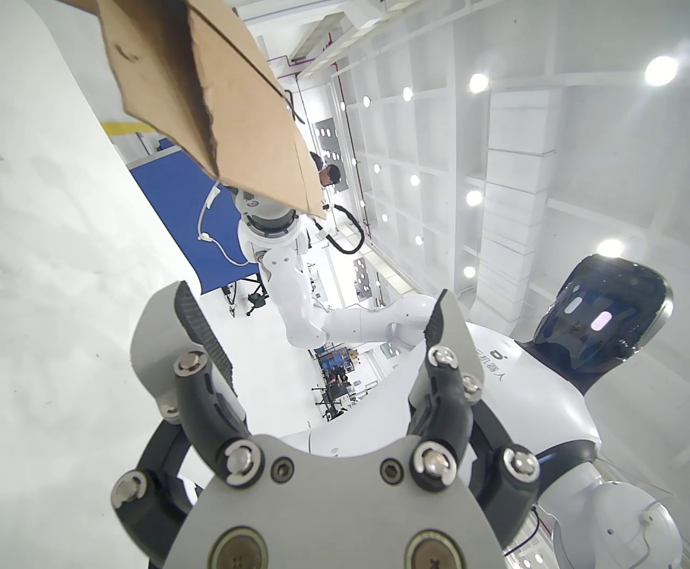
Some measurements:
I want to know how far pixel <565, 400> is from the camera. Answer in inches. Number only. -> 14.3
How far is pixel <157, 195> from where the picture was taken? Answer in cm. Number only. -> 100.2
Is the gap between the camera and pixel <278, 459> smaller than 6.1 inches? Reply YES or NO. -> YES
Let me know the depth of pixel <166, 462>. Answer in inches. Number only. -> 2.9
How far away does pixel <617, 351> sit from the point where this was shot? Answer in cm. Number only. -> 40.5
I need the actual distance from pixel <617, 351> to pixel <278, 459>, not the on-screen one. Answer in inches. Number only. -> 23.8
